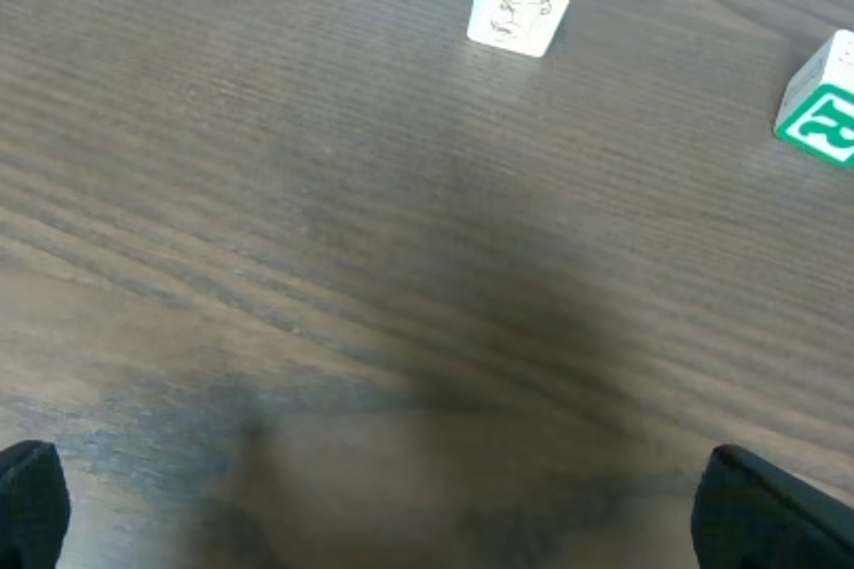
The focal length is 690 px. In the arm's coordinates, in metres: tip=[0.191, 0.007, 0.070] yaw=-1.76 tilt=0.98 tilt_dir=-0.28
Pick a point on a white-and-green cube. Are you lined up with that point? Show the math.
White-and-green cube: pixel (850, 89)
Where the gripper would land, going straight down: (322, 545)
Offset right in the picture ≈ 0.167 m
Offset up in the picture ≈ 0.140 m
Picture right, in the arm's axes = (cos(yaw), sin(yaw)) = (cos(-1.76), sin(-1.76)) = (-0.188, -0.982)
Picture up, in the arm's axes = (-sin(yaw), cos(yaw)) = (0.982, -0.188)
Move = offset right · picture right + offset up · picture up = 0.167 · (-0.188, -0.982) + 0.140 · (0.982, -0.188) = (0.106, -0.190) m
New position = tip + move = (0.191, 0.007) + (0.106, -0.190) = (0.297, -0.183) m
Distance to move = √(0.106² + (-0.190)²) = 0.218 m
Lined up (within 0.02 m)? 0.218 ≥ 0.02, so no
